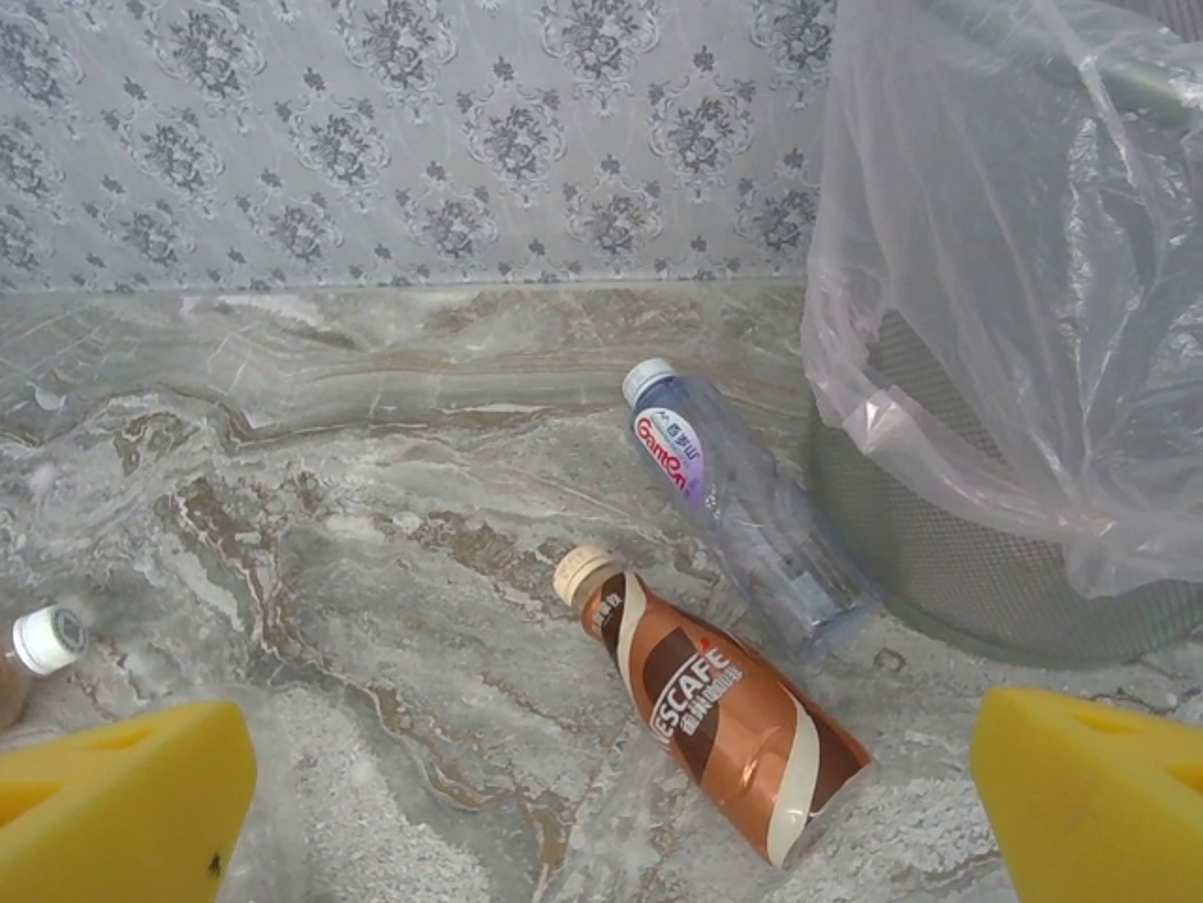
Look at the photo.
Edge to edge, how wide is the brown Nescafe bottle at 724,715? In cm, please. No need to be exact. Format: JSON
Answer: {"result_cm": 5}
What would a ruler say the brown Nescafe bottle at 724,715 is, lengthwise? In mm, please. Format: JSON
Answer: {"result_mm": 161}
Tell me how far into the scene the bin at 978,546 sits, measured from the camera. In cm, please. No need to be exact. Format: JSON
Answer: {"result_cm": 28}
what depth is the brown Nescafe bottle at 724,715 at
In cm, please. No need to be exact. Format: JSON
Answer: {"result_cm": 29}
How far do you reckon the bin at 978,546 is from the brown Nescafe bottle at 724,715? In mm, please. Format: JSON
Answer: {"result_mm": 118}
